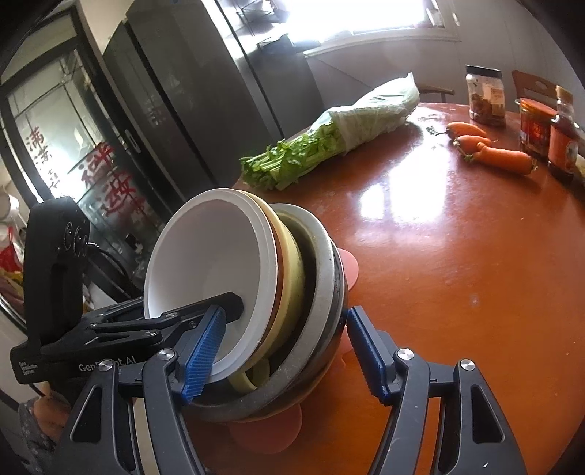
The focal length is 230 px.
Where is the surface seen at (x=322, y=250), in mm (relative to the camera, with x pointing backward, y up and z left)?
(-117, 0, -18)

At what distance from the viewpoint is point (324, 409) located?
0.399ft

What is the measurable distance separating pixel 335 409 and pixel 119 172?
1.63 meters

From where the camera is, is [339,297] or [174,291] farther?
[174,291]

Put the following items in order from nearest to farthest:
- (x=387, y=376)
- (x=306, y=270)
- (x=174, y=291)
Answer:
(x=387, y=376), (x=306, y=270), (x=174, y=291)

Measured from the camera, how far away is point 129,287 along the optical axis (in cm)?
121.0

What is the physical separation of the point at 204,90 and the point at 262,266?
981 mm

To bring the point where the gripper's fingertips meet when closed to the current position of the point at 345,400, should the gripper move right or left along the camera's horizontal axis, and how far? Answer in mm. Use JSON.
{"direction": "right", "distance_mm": 36}

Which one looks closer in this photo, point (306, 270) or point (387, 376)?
point (387, 376)

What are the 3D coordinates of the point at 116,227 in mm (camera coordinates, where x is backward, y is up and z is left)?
(-1160, 149, 1130)

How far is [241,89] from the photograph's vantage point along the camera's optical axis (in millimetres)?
672

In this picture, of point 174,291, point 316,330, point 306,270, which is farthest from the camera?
point 174,291

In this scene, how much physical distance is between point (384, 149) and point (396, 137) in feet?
0.19

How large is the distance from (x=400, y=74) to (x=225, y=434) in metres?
1.48

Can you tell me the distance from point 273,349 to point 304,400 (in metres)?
0.07

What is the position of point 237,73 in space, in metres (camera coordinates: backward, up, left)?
(-0.621, 0.643, 0.185)

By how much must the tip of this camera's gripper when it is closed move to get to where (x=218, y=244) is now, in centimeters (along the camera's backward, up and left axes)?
(-2.5, 4.1, 5.0)

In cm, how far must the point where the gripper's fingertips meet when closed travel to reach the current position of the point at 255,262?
3.9

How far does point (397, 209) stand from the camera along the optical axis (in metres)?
0.22

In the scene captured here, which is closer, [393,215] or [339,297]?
[339,297]

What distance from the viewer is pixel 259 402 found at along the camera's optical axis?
0.284 ft

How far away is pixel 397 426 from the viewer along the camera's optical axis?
42mm

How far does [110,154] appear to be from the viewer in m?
1.02

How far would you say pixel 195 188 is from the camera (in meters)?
1.33

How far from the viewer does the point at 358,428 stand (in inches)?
4.12

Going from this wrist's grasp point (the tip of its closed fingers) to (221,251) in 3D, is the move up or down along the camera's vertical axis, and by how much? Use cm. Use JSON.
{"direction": "up", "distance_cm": 3.5}

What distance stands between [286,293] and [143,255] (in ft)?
4.62
